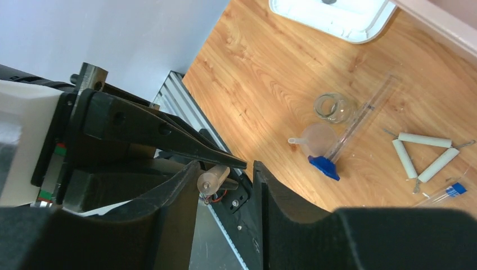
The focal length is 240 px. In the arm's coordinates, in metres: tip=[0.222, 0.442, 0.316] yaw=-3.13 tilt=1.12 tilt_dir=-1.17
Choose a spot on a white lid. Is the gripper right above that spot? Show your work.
White lid: at (351, 19)
Going straight down, the gripper lands at: (349, 162)
Offset right in the image ~ 0.019 m
Offset up in the image ~ 0.223 m
Image right, in the arm's axes = (cos(yaw), sin(yaw)) = (cos(-3.13), sin(-3.13)) = (-1.000, -0.012)
Image up, in the arm's axes = (-sin(yaw), cos(yaw)) = (0.012, -1.000)
Move = offset right * image right + offset up * image up = 0.019 * (-1.000, -0.012) + 0.223 * (0.012, -1.000) = (-0.016, -0.223) m
Goal = tip + move = (0.222, 0.442) + (-0.016, -0.223) = (0.206, 0.219) m
Length of the move = sqrt((-0.016)**2 + (-0.223)**2) = 0.224 m
Lined up (within 0.02 m)? 0.224 >= 0.02, so no
